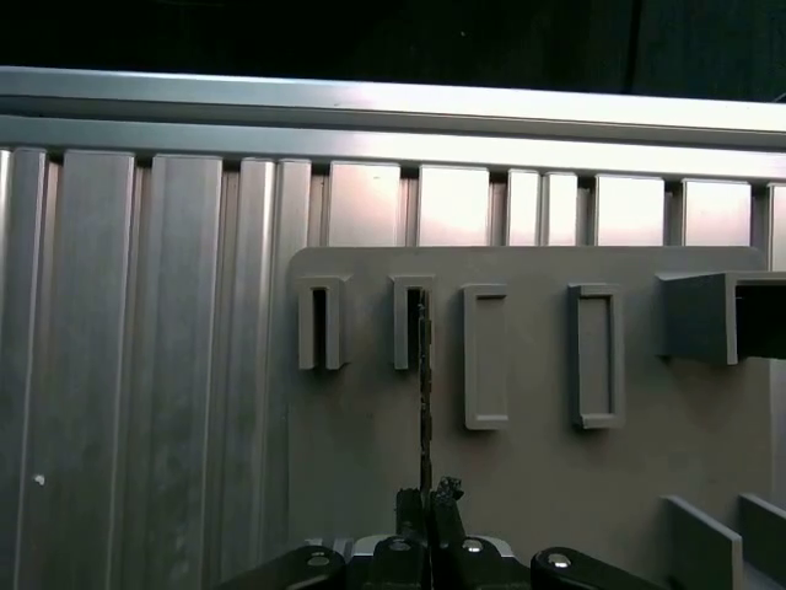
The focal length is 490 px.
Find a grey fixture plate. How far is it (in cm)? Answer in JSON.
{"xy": [547, 482], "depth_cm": 20.7}
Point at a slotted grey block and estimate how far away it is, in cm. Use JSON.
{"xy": [725, 318], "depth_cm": 17.2}
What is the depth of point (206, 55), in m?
1.032
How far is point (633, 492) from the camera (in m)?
0.207
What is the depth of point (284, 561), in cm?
10.3
